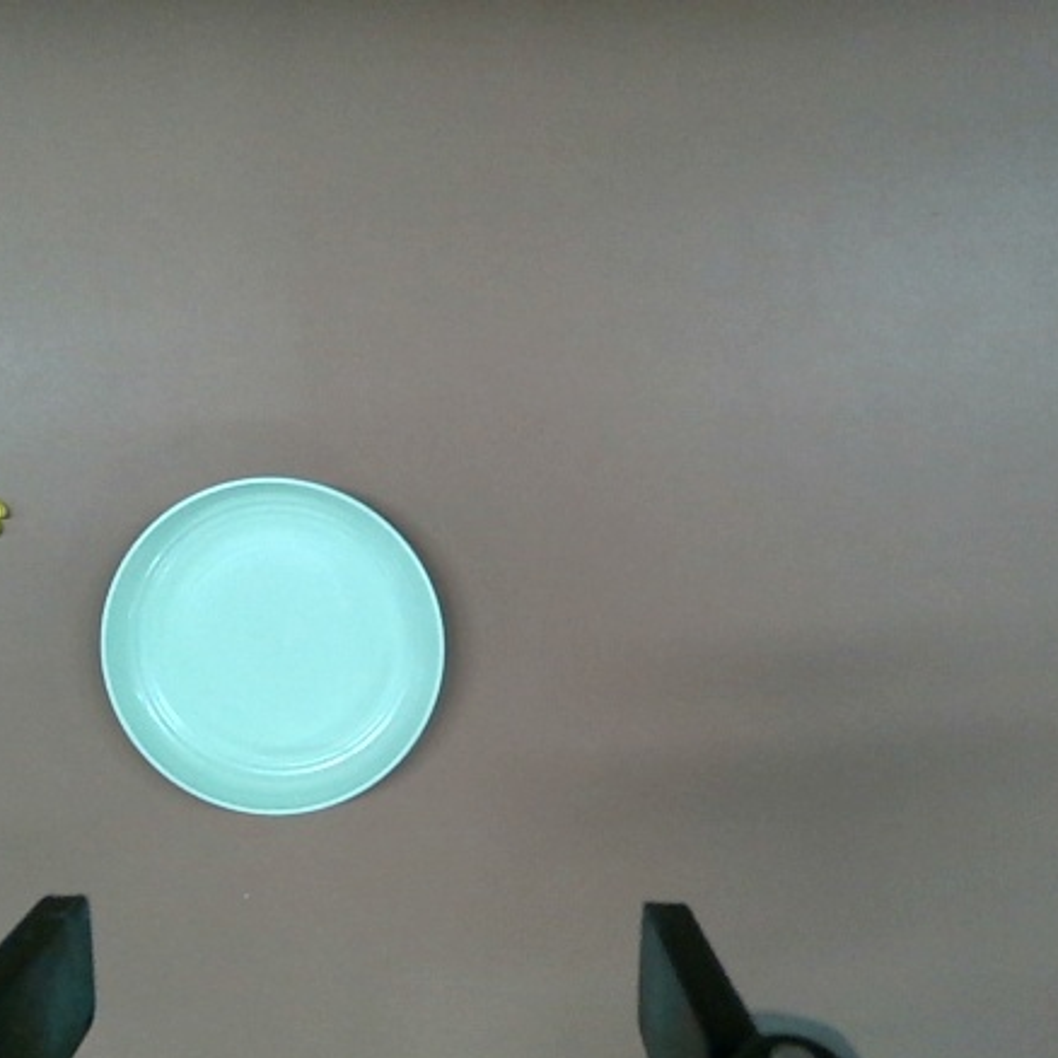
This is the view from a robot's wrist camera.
Input: Tell me the width of the blue plate in the real world.
A. 12.7 inches
B. 7.8 inches
Output: B
Input: What is the depth value of the blue plate?
A. 13.6 inches
B. 35.7 inches
C. 8.4 inches
D. 22.0 inches
Output: D
